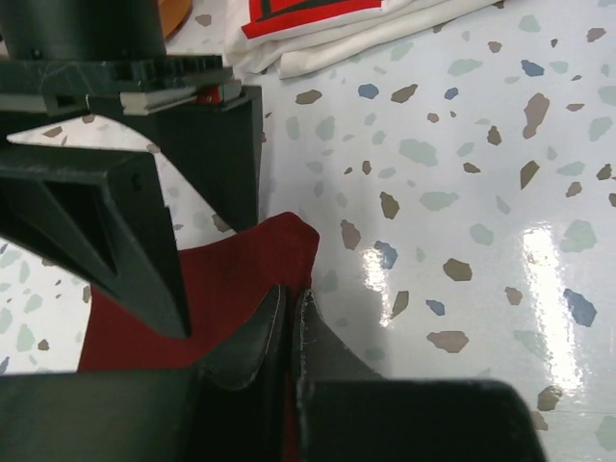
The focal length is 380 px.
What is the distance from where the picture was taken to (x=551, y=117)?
8.70 inches

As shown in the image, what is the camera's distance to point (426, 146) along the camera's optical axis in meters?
0.241

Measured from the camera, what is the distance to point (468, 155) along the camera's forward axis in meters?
0.230

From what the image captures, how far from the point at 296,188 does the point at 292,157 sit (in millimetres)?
25

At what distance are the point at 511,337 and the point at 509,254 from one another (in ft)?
0.146

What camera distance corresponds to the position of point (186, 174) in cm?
22.0

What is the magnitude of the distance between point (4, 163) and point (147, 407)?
119mm

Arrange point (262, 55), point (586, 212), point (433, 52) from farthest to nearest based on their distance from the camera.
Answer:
point (262, 55) → point (433, 52) → point (586, 212)

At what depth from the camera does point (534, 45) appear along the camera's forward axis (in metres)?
0.238

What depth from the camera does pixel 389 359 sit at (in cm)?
21.0

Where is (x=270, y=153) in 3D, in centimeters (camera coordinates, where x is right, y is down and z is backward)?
(-3.2, -6.0, -27.9)

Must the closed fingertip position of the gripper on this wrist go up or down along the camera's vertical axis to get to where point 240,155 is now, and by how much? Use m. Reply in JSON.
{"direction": "up", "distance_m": 0.068}

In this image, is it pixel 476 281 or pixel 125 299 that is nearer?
pixel 125 299

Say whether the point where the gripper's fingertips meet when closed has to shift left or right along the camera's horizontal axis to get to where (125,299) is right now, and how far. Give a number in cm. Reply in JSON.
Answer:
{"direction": "left", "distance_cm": 6.5}

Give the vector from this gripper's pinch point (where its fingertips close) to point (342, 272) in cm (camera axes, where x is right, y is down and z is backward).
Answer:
(2.6, 0.0, -8.6)

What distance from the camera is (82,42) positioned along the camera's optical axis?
4.97 inches

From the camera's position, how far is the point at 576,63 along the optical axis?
226mm

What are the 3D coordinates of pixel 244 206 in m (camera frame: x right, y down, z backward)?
(-0.041, -0.017, -0.224)

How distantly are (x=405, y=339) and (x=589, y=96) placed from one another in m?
0.178

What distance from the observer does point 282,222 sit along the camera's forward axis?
240mm

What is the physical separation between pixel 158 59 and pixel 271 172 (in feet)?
0.473

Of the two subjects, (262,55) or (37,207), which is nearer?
(37,207)

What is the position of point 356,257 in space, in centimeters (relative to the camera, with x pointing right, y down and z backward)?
(2.6, 1.4, -23.4)

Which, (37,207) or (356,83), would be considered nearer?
(37,207)

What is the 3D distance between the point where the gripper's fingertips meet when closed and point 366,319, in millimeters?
86

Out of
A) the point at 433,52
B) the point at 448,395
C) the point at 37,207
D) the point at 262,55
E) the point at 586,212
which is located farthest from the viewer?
the point at 262,55

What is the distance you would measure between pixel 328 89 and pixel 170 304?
7.99 inches
